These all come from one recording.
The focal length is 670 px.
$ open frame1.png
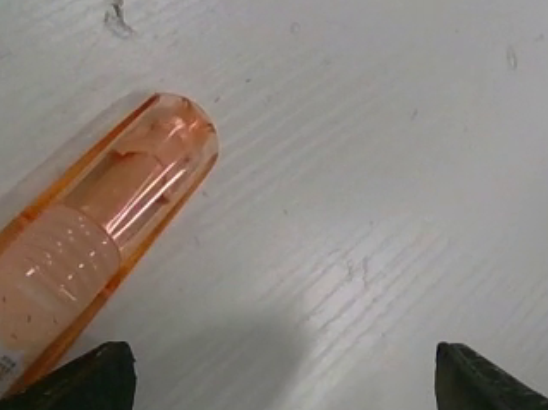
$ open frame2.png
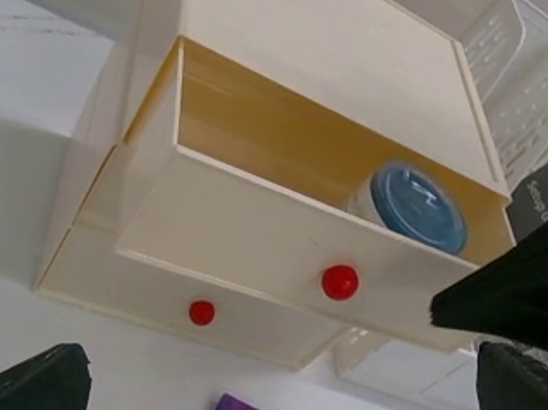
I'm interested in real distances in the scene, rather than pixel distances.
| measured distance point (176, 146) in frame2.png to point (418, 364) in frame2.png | 36.7 cm |
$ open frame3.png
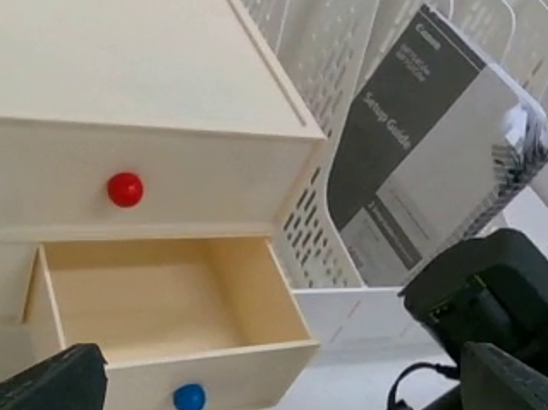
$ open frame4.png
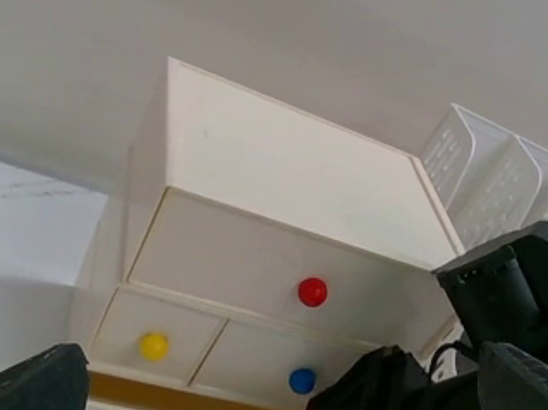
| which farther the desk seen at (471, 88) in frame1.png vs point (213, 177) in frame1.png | The desk seen at (471, 88) in frame1.png |
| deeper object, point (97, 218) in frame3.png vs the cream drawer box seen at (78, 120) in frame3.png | Point (97, 218) in frame3.png |
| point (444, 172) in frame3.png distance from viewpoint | 57.8 cm |
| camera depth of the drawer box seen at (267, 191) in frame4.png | 42.0 cm |
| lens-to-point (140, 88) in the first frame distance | 15.9 cm |
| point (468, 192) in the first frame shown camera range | 19.7 cm |
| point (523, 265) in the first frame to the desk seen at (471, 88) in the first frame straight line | 5.6 cm |
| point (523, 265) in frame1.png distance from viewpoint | 20.4 cm |
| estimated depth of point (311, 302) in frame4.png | 42.8 cm |
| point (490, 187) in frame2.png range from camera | 41.2 cm |
